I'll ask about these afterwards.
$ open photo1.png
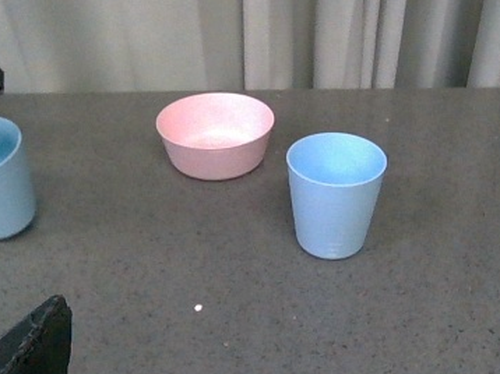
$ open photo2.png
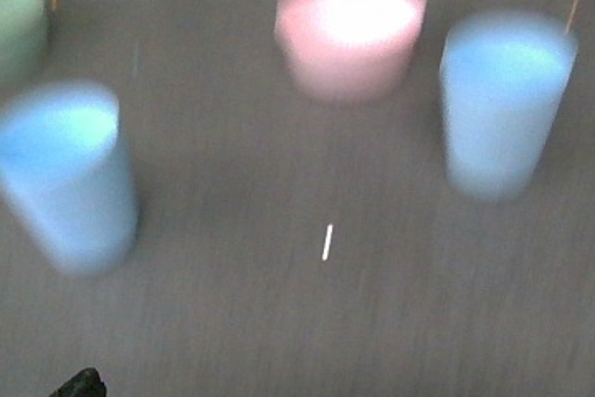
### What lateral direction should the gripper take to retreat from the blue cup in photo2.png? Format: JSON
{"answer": "left"}

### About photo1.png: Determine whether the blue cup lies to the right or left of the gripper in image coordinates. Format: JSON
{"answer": "right"}

